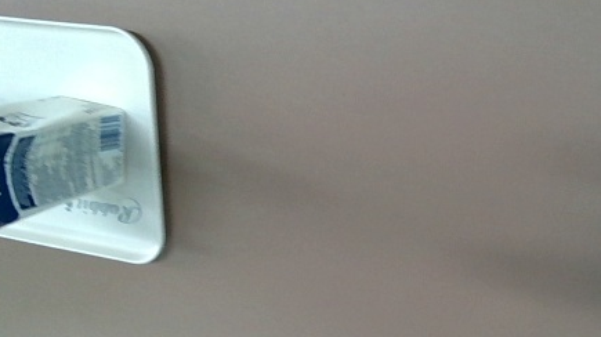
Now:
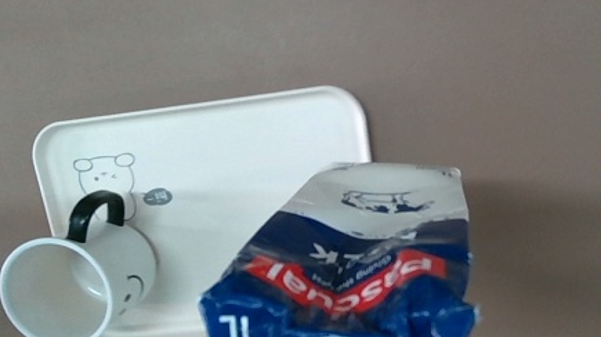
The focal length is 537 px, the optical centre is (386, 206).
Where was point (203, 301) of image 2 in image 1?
moved
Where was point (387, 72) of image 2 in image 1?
[179, 25]
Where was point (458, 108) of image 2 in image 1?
[243, 78]
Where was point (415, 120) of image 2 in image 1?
[201, 81]
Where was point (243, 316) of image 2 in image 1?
moved
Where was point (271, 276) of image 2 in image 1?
moved
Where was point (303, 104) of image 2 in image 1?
[99, 39]
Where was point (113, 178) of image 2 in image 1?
out of view
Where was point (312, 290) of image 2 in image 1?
moved
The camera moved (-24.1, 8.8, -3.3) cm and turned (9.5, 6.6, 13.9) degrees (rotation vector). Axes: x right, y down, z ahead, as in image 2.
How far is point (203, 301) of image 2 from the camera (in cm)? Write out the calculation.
In image 1: it moved, so can't triangulate
Depth ~ 10.9 cm
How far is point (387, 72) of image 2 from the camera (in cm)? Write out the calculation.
In image 1: (179, 25)
Lens distortion: small
Without the rotation = (179, 25) rotated by (-9.5, -6.6, -13.9) degrees = (85, 175)
Parallax in x = 85 - 387 = -302 px
Pixels from centre = 85 - 386 = -301 px
Depth = (focal length * move right - pixels from centre * move ahead) / parallax = (537 * (-24.1) - (-301) * (-3.3)) / (-302) = (-12941.7 - 993.3) / (-302) = -13935 / (-302) = 46.1 cm
